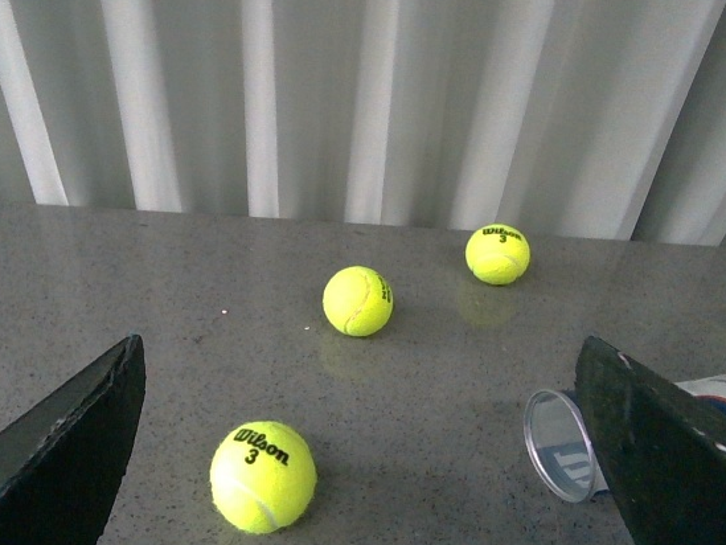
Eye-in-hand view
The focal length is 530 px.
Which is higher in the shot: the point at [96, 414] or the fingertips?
the fingertips
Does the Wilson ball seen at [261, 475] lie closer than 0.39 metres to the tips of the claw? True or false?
true
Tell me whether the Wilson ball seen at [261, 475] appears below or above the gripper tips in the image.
below
